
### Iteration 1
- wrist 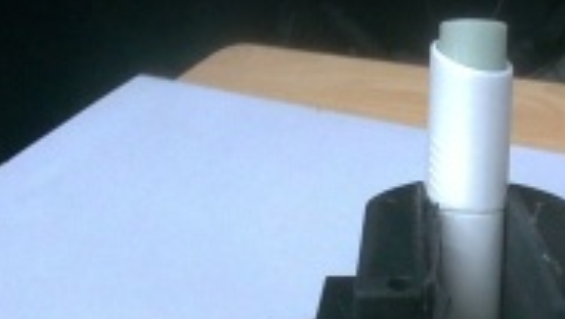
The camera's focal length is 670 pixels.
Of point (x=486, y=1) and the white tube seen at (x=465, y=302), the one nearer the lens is the white tube seen at (x=465, y=302).

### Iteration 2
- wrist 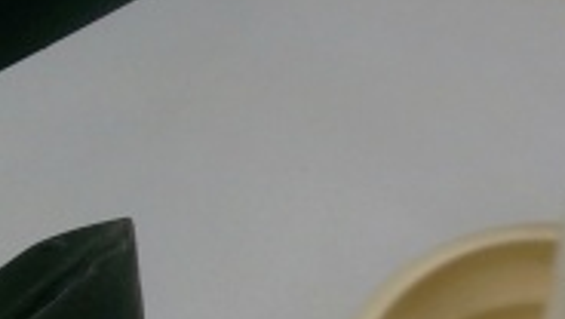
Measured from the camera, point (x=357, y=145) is 34.3 centimeters away.
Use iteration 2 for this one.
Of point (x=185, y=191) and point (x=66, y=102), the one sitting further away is point (x=66, y=102).
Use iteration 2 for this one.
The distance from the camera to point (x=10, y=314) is 7.0 centimeters.
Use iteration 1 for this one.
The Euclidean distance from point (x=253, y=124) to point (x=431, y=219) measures 37.5 centimeters.
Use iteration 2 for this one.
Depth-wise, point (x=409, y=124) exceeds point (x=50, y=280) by 26.7 centimeters.
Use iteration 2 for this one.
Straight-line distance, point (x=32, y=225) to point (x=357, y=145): 17.5 centimeters.
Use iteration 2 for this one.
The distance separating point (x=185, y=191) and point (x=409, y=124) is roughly 12.0 centimeters.
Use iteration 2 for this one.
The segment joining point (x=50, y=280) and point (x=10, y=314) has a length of 0.7 centimeters.
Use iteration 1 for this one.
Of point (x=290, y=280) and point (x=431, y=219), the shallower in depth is point (x=431, y=219).
